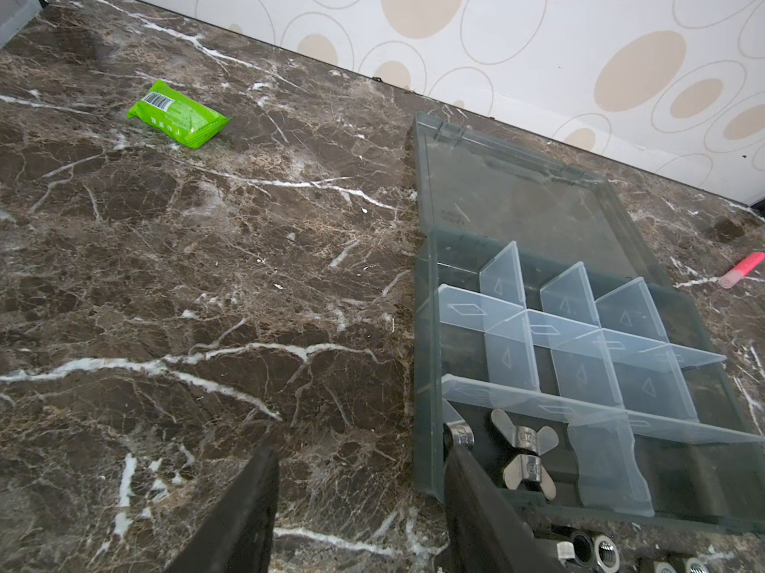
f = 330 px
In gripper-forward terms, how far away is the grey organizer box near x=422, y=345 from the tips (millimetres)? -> 146 millimetres.
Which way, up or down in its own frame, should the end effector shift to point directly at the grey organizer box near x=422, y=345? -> Down.
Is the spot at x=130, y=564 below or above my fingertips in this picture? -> Below.
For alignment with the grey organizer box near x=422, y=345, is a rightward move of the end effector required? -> Yes.
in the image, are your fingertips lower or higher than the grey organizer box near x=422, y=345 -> Lower.
